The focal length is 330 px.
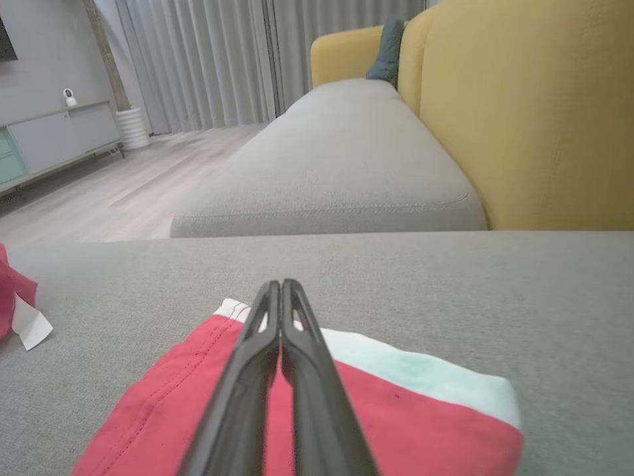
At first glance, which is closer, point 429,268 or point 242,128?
point 429,268

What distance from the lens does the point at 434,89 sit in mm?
1106

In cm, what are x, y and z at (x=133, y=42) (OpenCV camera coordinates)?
(-195.8, -209.2, 337.6)

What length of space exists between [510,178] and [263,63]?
3445 mm

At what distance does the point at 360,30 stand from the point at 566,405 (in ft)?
9.139

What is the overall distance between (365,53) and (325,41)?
1.116ft

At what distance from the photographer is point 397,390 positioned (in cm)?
14.0

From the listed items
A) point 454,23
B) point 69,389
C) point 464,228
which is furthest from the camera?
point 454,23

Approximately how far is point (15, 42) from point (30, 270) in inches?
116.86

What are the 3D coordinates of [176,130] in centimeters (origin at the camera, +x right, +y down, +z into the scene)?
(-166.5, -127.7, 379.0)

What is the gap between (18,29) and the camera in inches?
85.89

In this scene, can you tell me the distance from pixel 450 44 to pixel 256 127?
8.927 feet

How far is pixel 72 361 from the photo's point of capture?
8.31 inches

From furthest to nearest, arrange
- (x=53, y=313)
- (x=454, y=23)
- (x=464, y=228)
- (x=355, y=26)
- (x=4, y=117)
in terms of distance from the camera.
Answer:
(x=355, y=26)
(x=4, y=117)
(x=454, y=23)
(x=464, y=228)
(x=53, y=313)

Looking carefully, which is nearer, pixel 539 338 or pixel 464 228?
pixel 539 338

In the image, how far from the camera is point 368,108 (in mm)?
1206

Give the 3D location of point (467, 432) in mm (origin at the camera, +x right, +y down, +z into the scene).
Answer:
(57, 73, 122)

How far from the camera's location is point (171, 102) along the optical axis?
143.75 inches

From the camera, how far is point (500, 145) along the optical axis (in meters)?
0.534

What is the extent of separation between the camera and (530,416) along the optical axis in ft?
0.533

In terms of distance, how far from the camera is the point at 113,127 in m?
2.723

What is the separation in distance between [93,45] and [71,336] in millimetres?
3742

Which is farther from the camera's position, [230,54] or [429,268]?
[230,54]
